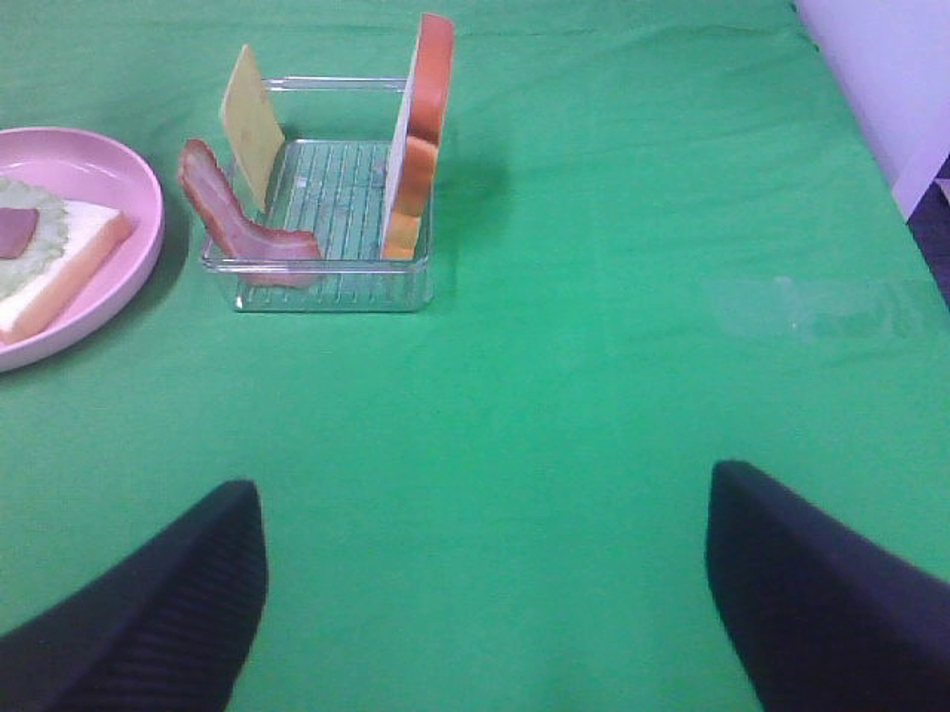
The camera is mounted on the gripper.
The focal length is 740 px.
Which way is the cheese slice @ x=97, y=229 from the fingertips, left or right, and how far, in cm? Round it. left 23 cm
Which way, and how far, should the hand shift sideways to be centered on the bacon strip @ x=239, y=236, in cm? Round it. left 14 cm
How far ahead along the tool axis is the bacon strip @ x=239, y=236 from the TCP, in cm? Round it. ~36 cm
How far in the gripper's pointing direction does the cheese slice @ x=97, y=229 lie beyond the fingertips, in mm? ~368 mm
